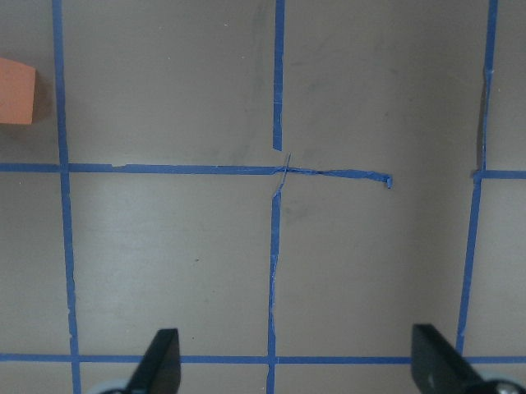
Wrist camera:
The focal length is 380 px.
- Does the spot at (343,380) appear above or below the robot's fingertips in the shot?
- In the shot, the spot at (343,380) is below the robot's fingertips.
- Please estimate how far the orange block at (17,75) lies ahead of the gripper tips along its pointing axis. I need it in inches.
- 9.6in in the pointing direction.
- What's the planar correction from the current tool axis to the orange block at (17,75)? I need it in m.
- Shift 0.267m left and 0.159m up.
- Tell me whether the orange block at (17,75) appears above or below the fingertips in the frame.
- In the frame, the orange block at (17,75) is above the fingertips.
